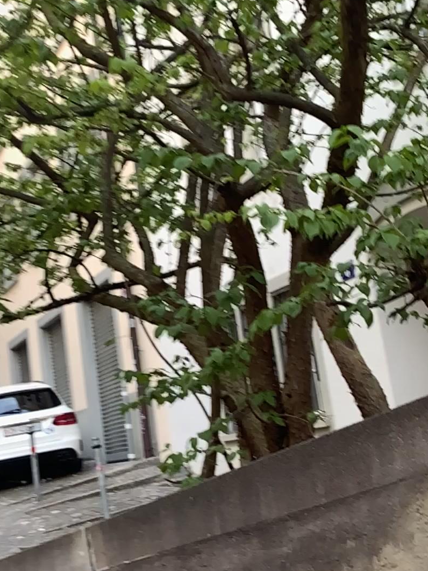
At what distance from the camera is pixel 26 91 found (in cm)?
256

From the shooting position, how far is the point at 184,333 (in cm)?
241

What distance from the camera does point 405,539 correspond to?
1755 mm

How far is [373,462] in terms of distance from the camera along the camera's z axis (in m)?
1.83

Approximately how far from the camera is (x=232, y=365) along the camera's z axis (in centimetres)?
218

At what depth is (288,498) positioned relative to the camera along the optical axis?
204cm

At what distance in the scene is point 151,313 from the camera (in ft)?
8.01

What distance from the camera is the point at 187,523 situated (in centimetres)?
236

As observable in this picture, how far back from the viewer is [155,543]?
2475 millimetres
